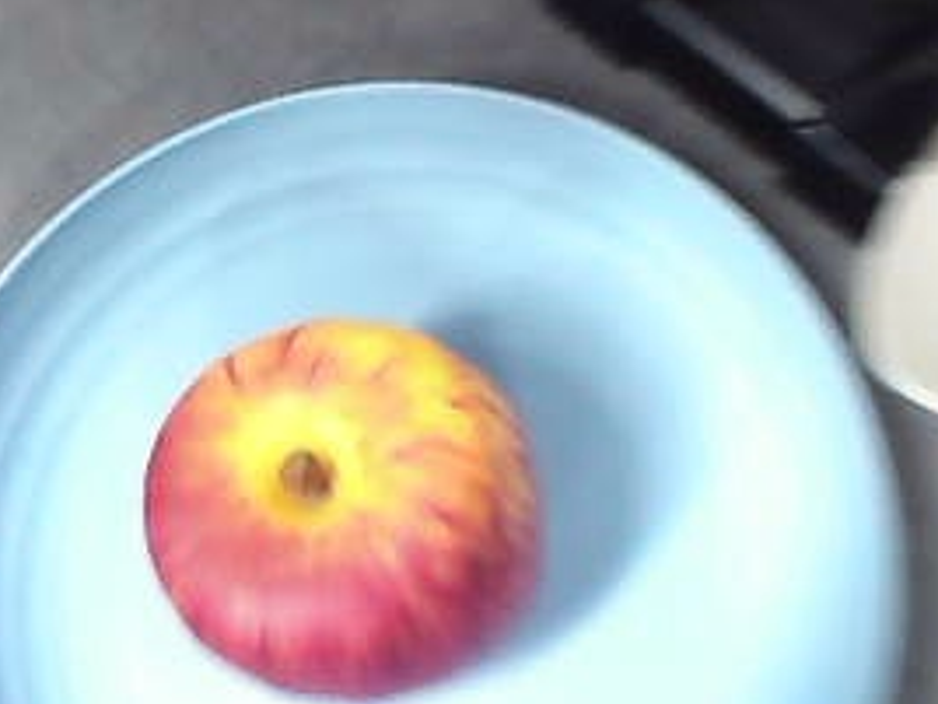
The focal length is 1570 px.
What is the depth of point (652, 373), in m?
0.318
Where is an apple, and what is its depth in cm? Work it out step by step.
Location: (341, 499)
Edges: (145, 507), (537, 507)
Size in pixels = 537 - 145 = 392 px
Physical size ≈ 6.7 cm
Distance from the camera = focal length · physical size / size in pixels = 1570 · 6.7 / 392 = 26.8 cm
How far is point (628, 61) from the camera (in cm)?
33.0
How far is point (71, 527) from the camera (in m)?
0.332
